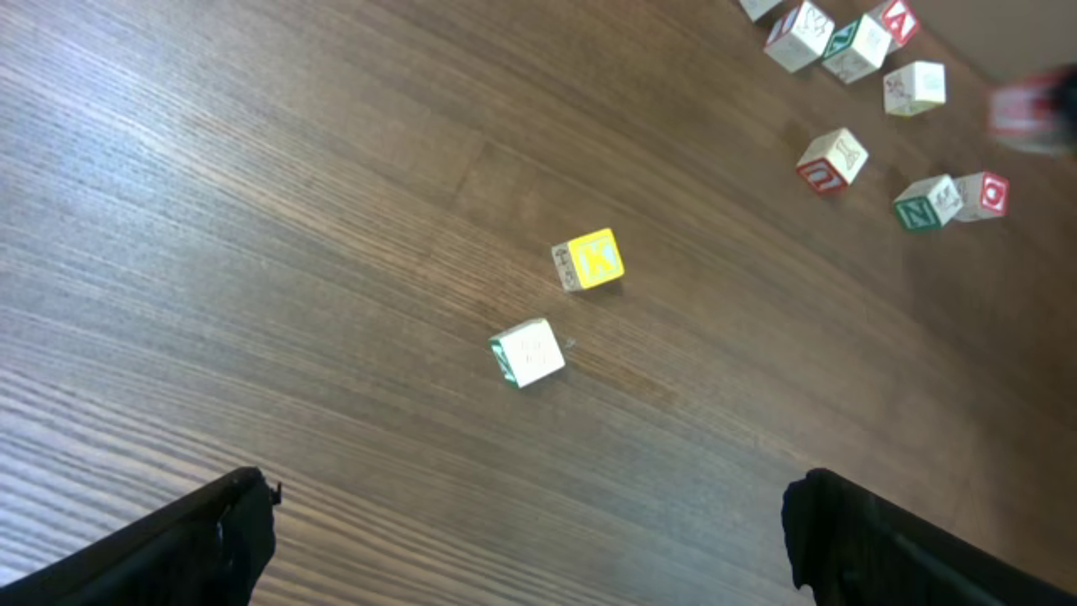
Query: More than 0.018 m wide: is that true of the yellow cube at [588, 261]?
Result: Yes.
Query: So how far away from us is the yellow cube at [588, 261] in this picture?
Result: 0.322 m.
